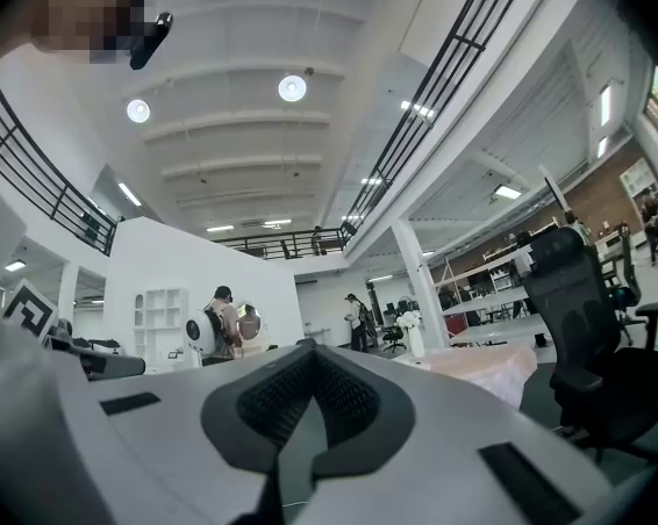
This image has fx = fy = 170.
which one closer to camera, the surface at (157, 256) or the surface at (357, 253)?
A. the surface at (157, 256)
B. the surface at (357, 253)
A.

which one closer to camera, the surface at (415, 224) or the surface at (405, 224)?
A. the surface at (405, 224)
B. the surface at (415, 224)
A.

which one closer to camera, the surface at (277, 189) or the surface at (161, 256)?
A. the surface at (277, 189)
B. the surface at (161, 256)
B.

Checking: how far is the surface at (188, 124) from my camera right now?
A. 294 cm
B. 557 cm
A.

